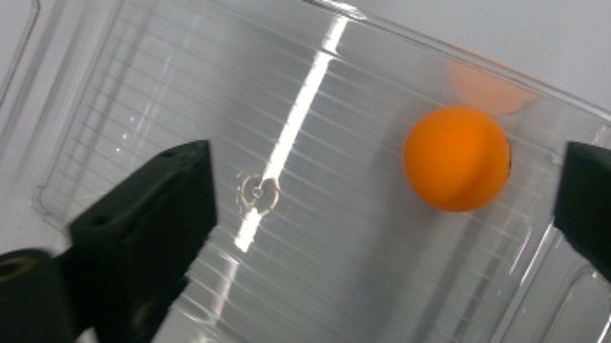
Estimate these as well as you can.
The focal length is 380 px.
**Ignore everything else; how wide is the orange ball?
a: 7.1 centimetres
b: 3.8 centimetres**
b

**distance camera the orange ball
a: 13.1 centimetres
b: 8.2 centimetres
c: 3.2 centimetres
d: 5.1 centimetres**
a

